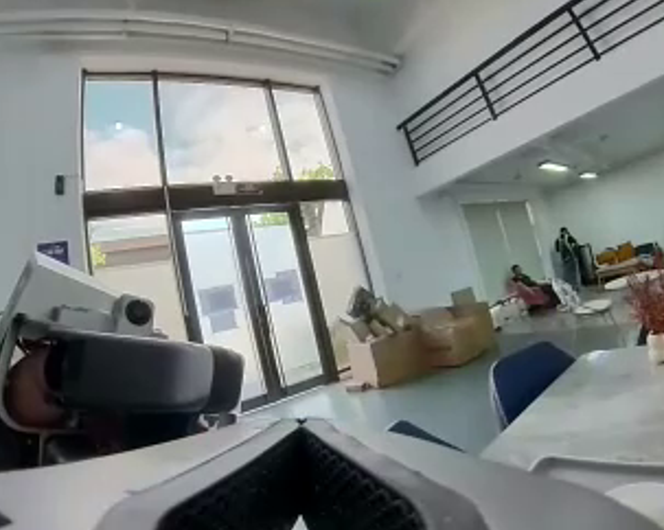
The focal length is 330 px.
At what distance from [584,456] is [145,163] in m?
4.23

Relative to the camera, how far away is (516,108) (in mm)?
3676

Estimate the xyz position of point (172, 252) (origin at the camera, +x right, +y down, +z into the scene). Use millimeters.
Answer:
(-1781, -133, 3451)

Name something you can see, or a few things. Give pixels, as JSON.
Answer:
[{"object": "plate", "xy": [656, 513]}]

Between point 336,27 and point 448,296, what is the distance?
457.2 cm

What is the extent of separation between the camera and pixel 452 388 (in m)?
2.88

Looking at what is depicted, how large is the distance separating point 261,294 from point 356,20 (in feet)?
15.87

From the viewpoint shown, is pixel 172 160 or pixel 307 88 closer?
pixel 172 160

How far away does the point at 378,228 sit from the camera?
4.60m

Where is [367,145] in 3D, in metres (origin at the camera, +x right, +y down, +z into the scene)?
(0.539, -1.783, 4.811)

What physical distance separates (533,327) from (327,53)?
15.862 feet

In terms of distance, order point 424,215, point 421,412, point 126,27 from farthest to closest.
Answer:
1. point 424,215
2. point 126,27
3. point 421,412

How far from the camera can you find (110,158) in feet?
10.59

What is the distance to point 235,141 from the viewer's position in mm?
4090

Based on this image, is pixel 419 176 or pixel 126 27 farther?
pixel 419 176

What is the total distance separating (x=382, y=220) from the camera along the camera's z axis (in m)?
4.67

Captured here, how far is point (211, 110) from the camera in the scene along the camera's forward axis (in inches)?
157.26

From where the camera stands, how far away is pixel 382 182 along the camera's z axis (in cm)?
480.4
